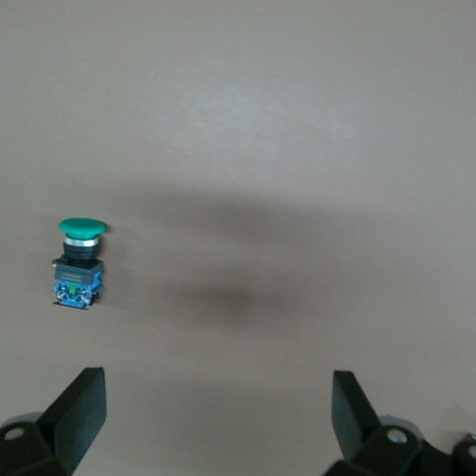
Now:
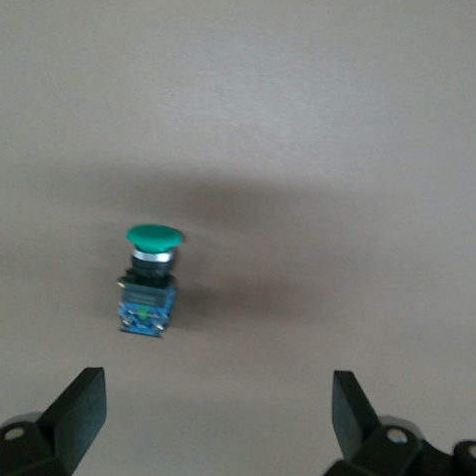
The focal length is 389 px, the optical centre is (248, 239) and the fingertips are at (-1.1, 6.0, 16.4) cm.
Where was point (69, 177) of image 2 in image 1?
[19, 178]
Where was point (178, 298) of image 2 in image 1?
[104, 278]
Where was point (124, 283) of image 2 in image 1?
[57, 263]
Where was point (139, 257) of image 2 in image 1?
[68, 242]
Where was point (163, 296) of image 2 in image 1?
[87, 275]
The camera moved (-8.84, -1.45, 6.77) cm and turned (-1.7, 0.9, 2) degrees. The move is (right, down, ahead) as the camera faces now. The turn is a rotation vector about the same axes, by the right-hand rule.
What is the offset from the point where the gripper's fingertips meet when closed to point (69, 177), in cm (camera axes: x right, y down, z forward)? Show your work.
Same point in image 1: (19, 178)
Lens distortion: small
With the camera's turn undone = (19, 178) rotated by (1.7, -0.9, -2) degrees = (7, 174)
Disparity in x = 7 - 69 = -62 px
Pixels from centre = 7 - 248 = -241 px
Depth = (focal length * move right - pixels from centre * move ahead) / disparity = (389 * (-8.84) - (-241) * 6.77) / (-62) = (-3438.76 - (-1631.57)) / (-62) = -1807.19 / (-62) = 29.1 cm
Right of the camera = (x - centre x) * depth / focal length = (69 - 248) * 29.1 / 389 = -13.4 cm
Down from the camera = (y - centre y) * depth / focal length = (177 - 239) * 29.1 / 389 = -4.6 cm
Offset = (right, down, depth) - fingertips = (-13.4, -4.6, 29.1) - (-1.1, 6.0, 16.4) = (-12.3, -10.6, 12.7) cm
If I closed now, would that point be between the fingertips? no
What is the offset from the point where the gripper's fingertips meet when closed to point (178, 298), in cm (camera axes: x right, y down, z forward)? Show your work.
Same point in image 1: (104, 278)
Lens distortion: small
With the camera's turn undone = (104, 278) rotated by (1.7, -0.9, -2) degrees = (99, 272)
Disparity in x = 99 - 178 = -79 px
Pixels from centre = 99 - 248 = -149 px
Depth = (focal length * move right - pixels from centre * move ahead) / disparity = (389 * (-8.84) - (-149) * 6.77) / (-79) = (-3438.76 - (-1008.73)) / (-79) = -2430.03 / (-79) = 30.8 cm
Right of the camera = (x - centre x) * depth / focal length = (178 - 248) * 30.8 / 389 = -5.5 cm
Down from the camera = (y - centre y) * depth / focal length = (298 - 239) * 30.8 / 389 = 4.7 cm
Offset = (right, down, depth) - fingertips = (-5.5, 4.7, 30.8) - (-1.1, 6.0, 16.4) = (-4.4, -1.3, 14.4) cm
If I closed now, would that point be between the fingertips? no
